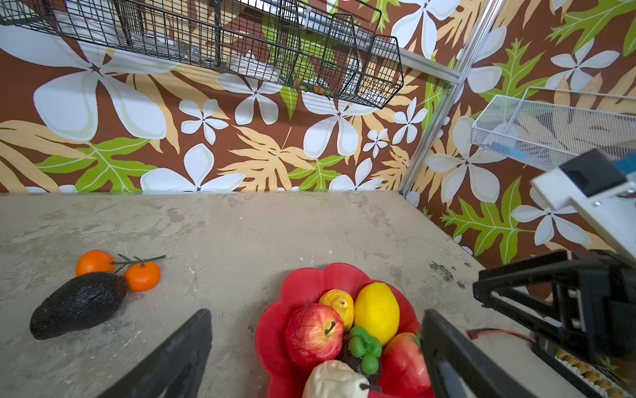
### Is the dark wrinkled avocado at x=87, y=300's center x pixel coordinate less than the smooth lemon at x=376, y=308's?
yes

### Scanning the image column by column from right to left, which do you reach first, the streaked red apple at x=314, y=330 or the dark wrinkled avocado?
the streaked red apple

